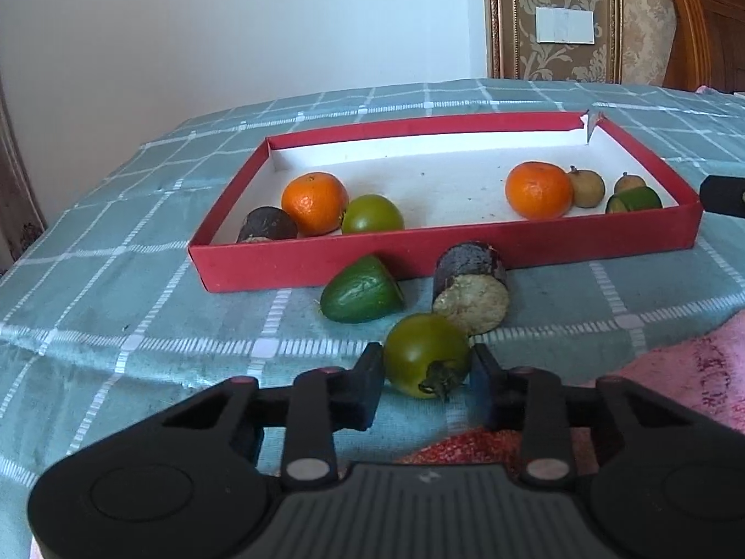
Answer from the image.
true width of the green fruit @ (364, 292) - 3 cm.
